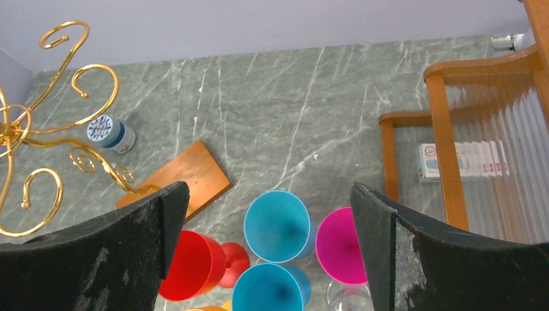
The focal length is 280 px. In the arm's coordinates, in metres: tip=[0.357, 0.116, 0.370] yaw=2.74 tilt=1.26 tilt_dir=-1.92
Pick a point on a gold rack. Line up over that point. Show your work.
Gold rack: pixel (16, 131)
Where the gripper would land: (305, 231)
Error right in the image: about -0.250 m
Error up in the image: about 0.077 m
Image right, in the arm's axes = (cos(yaw), sin(yaw)) = (cos(2.74), sin(2.74)) = (-0.920, 0.391)
Image up, in the arm's axes = (-sin(yaw), cos(yaw)) = (-0.391, -0.920)
Move = error right * image right + error up * image up = -0.250 * (-0.920, 0.391) + 0.077 * (-0.391, -0.920) = (0.200, -0.169) m
New position = tip + move = (0.357, 0.116) + (0.200, -0.169) = (0.557, -0.053) m
Distance to move = sqrt(0.200^2 + (-0.169)^2) = 0.262 m
Already lined up (within 0.02 m)? 0.262 >= 0.02, so no
